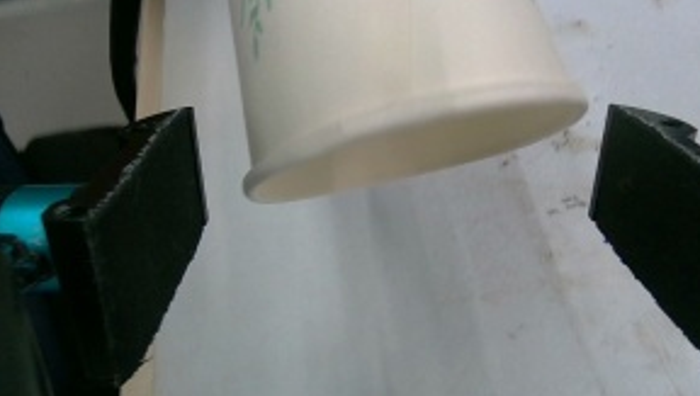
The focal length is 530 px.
Prompt: Can you tell how far the spot at x=560, y=251 is from the camera? No need to be exact. Write numbers in words.
Response: one hundred ninety-five millimetres

Prompt: Could you check which is nearer to the camera, the spot at x=511, y=193 or the spot at x=212, y=20?
Response: the spot at x=511, y=193

Prompt: How far off is the spot at x=324, y=295 from whoever took this picture? No need to be exact. Write numbers in words.
Response: one hundred ninety-two millimetres

Prompt: the depth at the spot at x=336, y=365? No need to be exact. Write numbers in words.
Response: one hundred seventy-nine millimetres

Prompt: how far is it the spot at x=572, y=193 to the spot at x=212, y=20
No need to be exact. Write numbers in words.
Response: one hundred ninety-nine millimetres

Prompt: which is nearer, the spot at x=6, y=35 or the spot at x=572, y=193
Response: the spot at x=572, y=193

